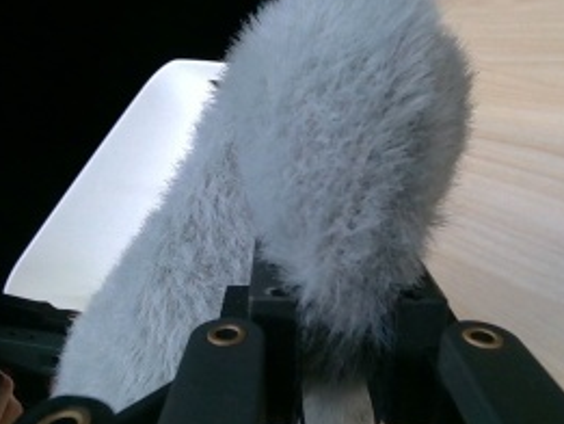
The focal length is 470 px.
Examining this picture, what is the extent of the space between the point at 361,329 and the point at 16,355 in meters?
0.21

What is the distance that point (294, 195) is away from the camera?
0.276ft

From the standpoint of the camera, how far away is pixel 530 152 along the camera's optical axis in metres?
0.28

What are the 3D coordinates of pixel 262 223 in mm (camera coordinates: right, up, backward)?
(-4, -2, -89)

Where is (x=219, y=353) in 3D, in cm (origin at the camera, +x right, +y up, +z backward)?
(-0.9, -1.9, -6.4)

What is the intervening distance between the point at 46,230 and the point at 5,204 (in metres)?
0.67

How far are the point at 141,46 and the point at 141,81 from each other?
73mm

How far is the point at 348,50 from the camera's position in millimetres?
83

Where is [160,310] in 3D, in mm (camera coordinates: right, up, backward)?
(-26, -21, -102)

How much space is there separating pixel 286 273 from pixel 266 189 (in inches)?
0.64

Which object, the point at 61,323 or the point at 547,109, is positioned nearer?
the point at 61,323

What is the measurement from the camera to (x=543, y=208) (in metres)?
0.25

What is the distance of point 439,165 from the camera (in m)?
0.08

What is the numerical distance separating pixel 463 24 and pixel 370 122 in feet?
1.12

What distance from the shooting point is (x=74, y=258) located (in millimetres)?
464

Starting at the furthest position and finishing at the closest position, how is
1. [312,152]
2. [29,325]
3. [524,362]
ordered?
[29,325] > [312,152] > [524,362]

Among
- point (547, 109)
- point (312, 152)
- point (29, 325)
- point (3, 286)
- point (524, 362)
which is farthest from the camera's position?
point (3, 286)

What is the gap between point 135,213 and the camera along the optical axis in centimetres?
48.6

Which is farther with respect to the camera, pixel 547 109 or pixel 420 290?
pixel 547 109

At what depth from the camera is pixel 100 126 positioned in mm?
1046

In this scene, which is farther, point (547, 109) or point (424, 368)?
point (547, 109)

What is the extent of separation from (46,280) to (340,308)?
446 millimetres

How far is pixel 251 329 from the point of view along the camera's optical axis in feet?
0.23
